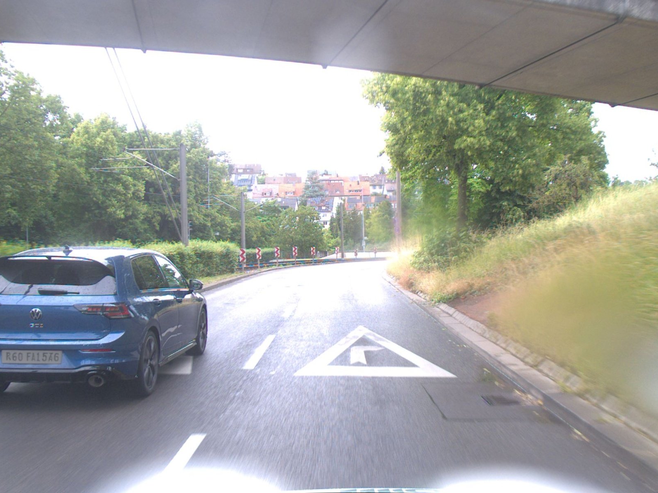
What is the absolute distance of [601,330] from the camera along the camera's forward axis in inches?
294

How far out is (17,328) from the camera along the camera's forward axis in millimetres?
5532

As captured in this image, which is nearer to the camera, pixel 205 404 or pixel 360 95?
pixel 205 404

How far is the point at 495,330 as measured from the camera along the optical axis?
34.2ft

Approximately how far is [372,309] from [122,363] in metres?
11.3

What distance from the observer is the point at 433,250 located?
20977mm

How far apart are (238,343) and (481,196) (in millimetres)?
37423

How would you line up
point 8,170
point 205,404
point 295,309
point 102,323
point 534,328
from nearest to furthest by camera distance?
point 102,323 < point 205,404 < point 534,328 < point 295,309 < point 8,170

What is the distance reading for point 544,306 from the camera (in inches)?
378

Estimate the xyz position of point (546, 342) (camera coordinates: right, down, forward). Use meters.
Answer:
(2.71, 1.13, 8.15)

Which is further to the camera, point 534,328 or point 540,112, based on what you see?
point 540,112

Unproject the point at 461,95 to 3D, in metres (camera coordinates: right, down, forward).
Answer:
(4.02, -4.37, 20.02)

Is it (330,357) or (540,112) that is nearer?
(330,357)

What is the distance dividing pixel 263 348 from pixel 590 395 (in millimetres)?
5330

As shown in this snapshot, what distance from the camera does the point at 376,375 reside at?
27.0 ft

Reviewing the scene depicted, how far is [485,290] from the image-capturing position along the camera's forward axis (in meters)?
14.9

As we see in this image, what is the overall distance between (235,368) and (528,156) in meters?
13.7

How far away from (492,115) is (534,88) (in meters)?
4.55

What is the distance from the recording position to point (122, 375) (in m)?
5.85

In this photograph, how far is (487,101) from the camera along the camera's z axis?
65.6 ft

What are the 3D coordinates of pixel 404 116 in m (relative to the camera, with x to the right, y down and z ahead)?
(2.20, -3.61, 19.16)

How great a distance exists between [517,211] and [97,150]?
34116mm

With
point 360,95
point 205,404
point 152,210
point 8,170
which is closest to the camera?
point 205,404
